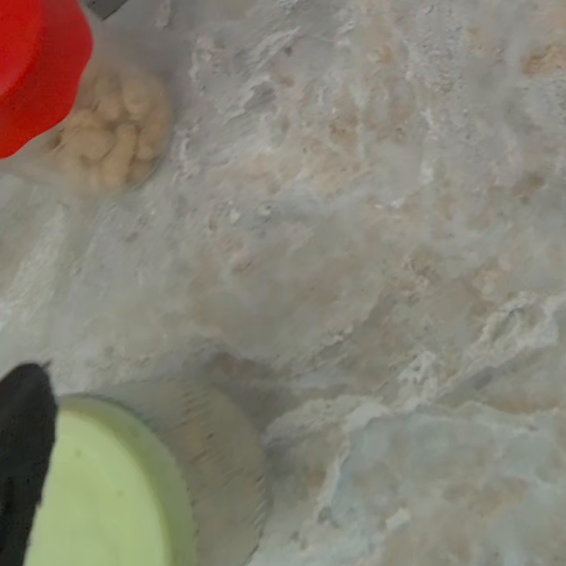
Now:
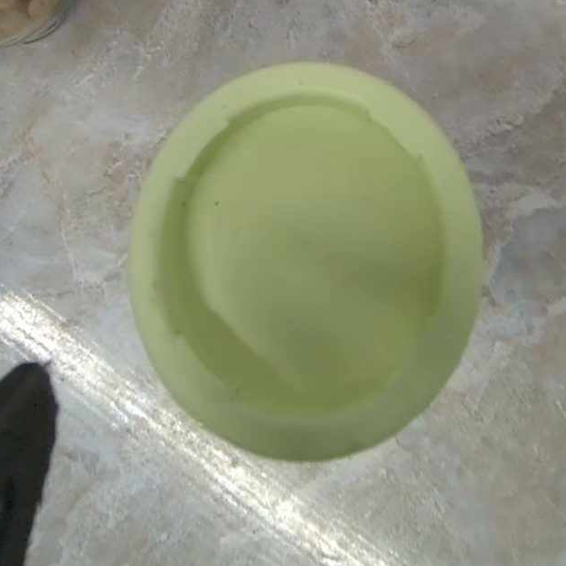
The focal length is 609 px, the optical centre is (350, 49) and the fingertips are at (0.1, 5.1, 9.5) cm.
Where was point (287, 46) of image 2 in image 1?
[135, 283]
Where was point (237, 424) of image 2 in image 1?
out of view
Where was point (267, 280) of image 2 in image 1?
out of view
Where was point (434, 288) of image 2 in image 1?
out of view
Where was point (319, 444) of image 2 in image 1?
out of view
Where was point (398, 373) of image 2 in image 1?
out of view
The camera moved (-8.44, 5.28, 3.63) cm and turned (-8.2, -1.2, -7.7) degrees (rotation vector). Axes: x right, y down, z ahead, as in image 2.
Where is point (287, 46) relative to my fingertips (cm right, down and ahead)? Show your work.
In image 1: (135, 283)
Lens distortion: small
Corrected for the turn = (135, 283) rotated by (8.2, 1.2, 7.7) degrees = (135, 158)
Shift in x = 135 - 287 = -152 px
Pixels from centre = 135 - 350 = -215 px
Depth = (focal length * move right - pixels from centre * move ahead) / shift = (609 * (-8.44) - (-215) * 3.63) / (-152) = (-5139.96 - (-780.45)) / (-152) = -4359.51 / (-152) = 28.7 cm
Right of the camera = (x - centre x) * depth / focal length = (287 - 350) * 28.7 / 609 = -3.0 cm
Down from the camera = (y - centre y) * depth / focal length = (46 - 49) * 28.7 / 609 = -0.1 cm
From the fingertips = (right, down, depth) - fingertips = (-3.0, -0.1, 28.7) - (0.1, 5.1, 9.5) = (-3.1, -5.2, 19.2) cm
Would the fingertips close on that exact spot? no
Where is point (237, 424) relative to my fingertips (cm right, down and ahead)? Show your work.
In image 1: out of view, so can't triangulate
Estimated depth ≈ 12.7 cm
Right of the camera ≈ -2.3 cm
Down from the camera ≈ 7.3 cm
From the fingertips = (right, down, depth) - fingertips = (-2.3, 7.3, 12.7) - (0.1, 5.1, 9.5) = (-2.4, 2.2, 3.2) cm
Would the fingertips close on that exact spot? no
